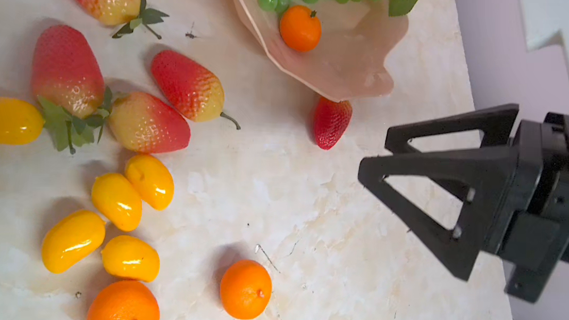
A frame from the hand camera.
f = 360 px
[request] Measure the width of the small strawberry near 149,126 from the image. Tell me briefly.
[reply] The small strawberry near 149,126 has a width of 3.6 cm.
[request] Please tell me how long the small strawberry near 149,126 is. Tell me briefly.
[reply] The longest measurement of the small strawberry near 149,126 is around 5.7 cm.
